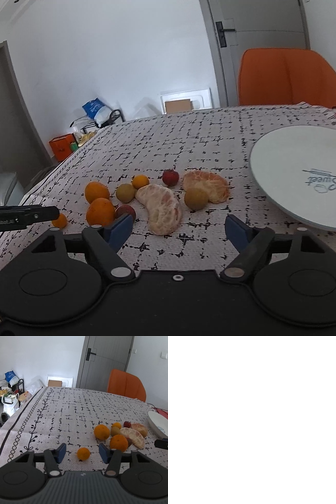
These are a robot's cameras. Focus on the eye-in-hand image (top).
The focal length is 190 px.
To fit around the peeled segment at pixel (162,206), the fingers should spread 0.041 m.
The peeled segment at pixel (162,206) lies at roughly 0.226 m from the camera.
